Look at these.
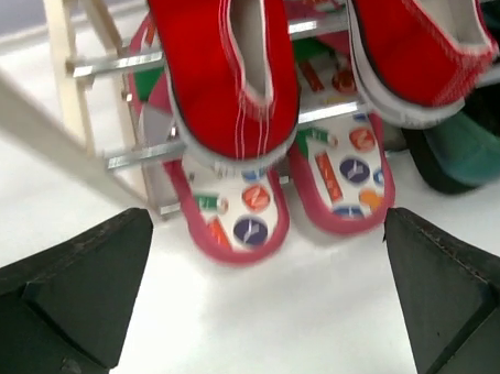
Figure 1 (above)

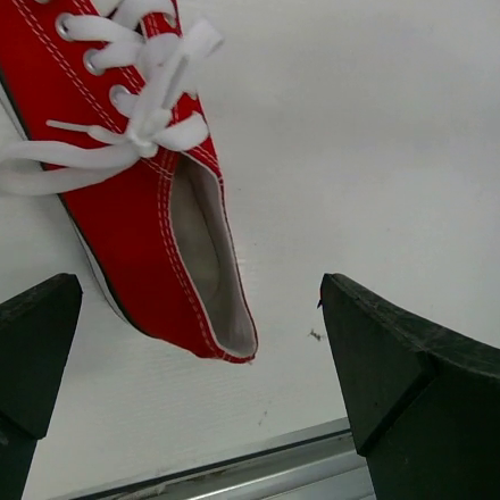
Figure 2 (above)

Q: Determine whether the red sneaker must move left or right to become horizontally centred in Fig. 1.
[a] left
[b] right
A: [a] left
